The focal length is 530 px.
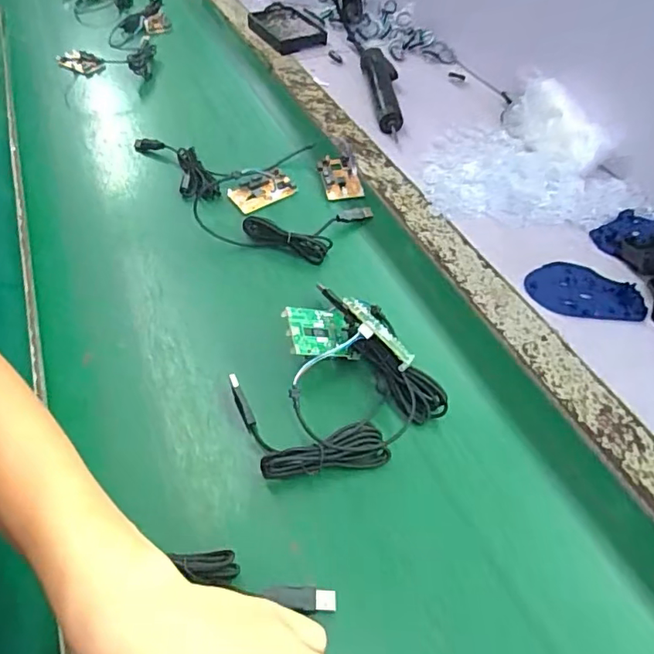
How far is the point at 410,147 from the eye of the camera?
2.365 feet

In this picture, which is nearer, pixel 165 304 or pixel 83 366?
pixel 83 366

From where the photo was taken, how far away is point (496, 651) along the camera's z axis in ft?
1.207

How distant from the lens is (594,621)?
37.8 centimetres

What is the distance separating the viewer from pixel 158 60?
2.996ft

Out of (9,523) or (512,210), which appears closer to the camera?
(9,523)

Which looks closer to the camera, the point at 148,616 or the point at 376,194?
the point at 148,616

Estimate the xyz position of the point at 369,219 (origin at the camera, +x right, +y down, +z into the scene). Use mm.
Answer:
(48, -127, 614)

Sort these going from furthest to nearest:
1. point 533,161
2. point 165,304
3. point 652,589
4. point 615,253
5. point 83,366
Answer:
point 533,161 → point 615,253 → point 165,304 → point 83,366 → point 652,589

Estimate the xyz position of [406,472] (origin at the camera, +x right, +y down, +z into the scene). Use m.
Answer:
(0.061, 0.114, 0.433)

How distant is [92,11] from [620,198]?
41.95 inches

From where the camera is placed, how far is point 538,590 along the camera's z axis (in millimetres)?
389

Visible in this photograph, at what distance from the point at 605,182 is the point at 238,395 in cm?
54.0

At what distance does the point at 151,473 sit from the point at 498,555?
10.58 inches

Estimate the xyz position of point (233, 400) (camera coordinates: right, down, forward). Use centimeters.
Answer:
(-8.0, 6.2, 44.9)

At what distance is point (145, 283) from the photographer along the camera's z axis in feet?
1.832

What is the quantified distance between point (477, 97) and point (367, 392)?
581 millimetres

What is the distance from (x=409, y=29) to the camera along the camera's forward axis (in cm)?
95.4

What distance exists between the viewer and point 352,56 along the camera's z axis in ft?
2.905

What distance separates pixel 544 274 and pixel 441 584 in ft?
1.092

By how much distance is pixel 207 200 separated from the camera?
24.94 inches

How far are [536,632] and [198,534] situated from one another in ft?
0.779

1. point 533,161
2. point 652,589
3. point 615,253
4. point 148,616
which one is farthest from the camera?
point 533,161
